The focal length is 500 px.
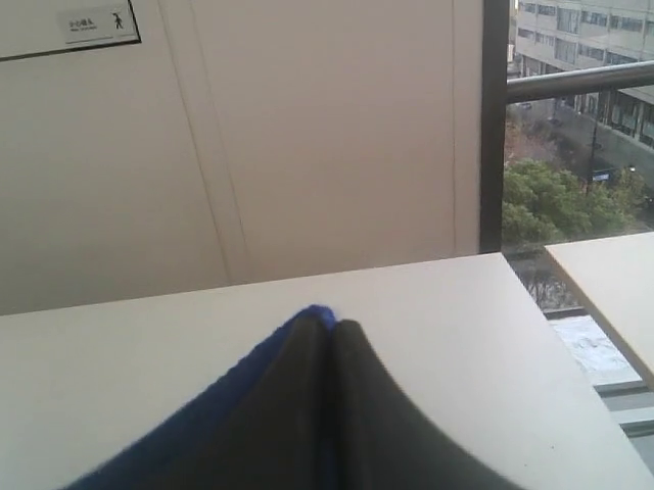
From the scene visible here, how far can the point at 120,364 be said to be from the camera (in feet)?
2.322

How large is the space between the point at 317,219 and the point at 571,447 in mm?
599

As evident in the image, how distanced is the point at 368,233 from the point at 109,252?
0.512 metres

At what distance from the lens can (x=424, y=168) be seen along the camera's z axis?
0.963 meters

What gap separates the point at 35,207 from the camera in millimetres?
938

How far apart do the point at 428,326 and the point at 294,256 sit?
0.395 metres

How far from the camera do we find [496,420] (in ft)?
1.794

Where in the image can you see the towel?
(205, 419)

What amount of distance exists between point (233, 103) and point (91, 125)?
0.249 metres

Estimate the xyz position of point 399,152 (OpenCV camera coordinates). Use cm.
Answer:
(13.7, -13.5, 94.2)

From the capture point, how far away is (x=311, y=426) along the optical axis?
0.075 meters

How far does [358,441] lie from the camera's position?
0.071m

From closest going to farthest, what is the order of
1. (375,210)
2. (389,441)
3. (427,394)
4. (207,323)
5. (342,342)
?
(389,441)
(342,342)
(427,394)
(207,323)
(375,210)

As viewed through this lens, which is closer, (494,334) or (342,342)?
(342,342)

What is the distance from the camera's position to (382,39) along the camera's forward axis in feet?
2.759

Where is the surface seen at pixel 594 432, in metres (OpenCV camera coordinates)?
(0.274, 0.212, 0.519)

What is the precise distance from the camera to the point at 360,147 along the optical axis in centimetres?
93.0

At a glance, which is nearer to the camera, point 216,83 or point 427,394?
point 427,394
